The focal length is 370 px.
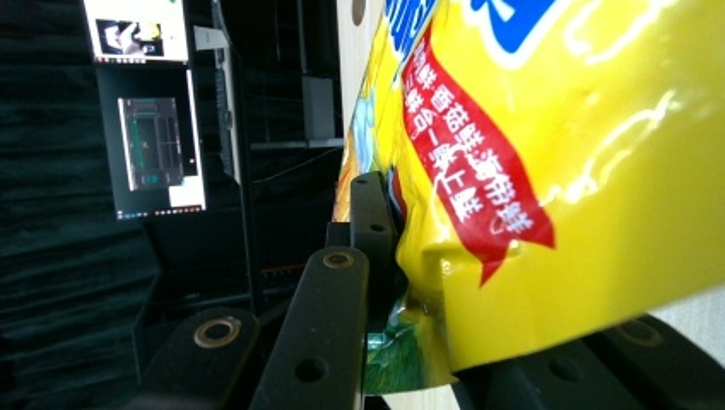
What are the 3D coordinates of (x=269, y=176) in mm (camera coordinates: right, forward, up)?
(-465, 1862, 145)

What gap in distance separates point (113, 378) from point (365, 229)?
3678mm

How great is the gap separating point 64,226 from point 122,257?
435mm

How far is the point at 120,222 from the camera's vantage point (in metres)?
2.772

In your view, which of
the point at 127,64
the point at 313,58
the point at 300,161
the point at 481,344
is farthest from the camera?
the point at 127,64

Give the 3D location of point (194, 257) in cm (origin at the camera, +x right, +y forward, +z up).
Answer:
(-106.4, 234.5, -32.6)

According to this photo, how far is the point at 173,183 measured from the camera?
250.0 cm

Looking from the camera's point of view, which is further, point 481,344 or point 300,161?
point 300,161

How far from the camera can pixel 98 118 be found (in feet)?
8.706

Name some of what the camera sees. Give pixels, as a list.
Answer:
- pouch (548, 154)

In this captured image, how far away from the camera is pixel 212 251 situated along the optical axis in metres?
2.376

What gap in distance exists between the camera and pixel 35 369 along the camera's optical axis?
2.726m

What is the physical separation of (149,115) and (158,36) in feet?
1.722

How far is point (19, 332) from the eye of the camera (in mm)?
2663

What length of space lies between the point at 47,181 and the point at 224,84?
2.059 meters

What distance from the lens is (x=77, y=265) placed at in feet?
8.920

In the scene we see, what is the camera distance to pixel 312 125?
177.2 cm

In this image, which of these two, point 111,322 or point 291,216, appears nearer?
point 291,216
